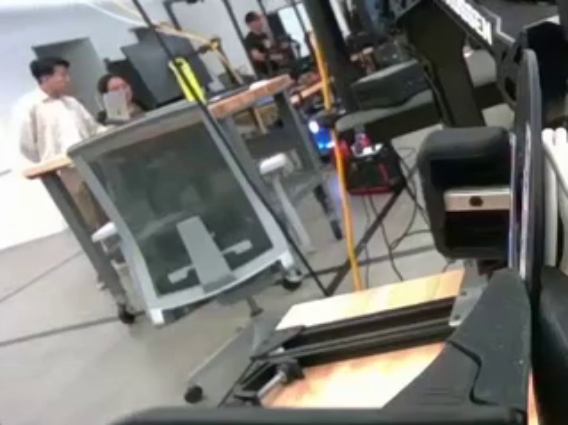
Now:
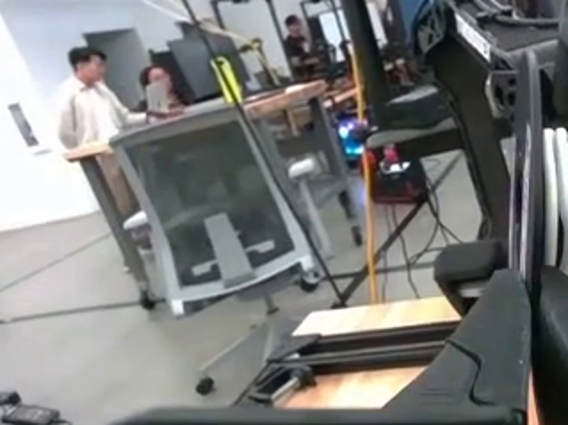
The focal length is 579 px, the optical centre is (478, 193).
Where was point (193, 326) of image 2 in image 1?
[175, 335]
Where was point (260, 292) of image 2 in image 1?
[242, 294]
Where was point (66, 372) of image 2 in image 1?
[48, 395]
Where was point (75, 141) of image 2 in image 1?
[37, 156]
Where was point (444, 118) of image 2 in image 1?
[415, 93]
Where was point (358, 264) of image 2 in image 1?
[341, 257]
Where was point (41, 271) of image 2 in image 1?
[13, 295]
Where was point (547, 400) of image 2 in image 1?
on the gripper
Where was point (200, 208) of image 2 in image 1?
[173, 216]
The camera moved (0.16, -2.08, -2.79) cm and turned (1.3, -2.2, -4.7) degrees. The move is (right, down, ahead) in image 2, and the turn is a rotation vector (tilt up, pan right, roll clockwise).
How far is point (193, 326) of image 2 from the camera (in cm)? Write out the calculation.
Match in image 1: (175, 335)
Lens distortion: small
Without the rotation = (175, 335) rotated by (-1.3, 2.2, 4.7) degrees = (190, 322)
Disparity in y = 322 - 326 = -4 px, too small to triangulate
Depth by eye ≈ 302.5 cm
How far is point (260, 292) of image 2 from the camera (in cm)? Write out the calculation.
Match in image 1: (242, 294)
Lens distortion: small
Without the rotation = (242, 294) rotated by (-1.3, 2.2, 4.7) degrees = (259, 287)
Disparity in y = 287 - 292 = -5 px, too small to triangulate
Depth by eye ≈ 237.0 cm
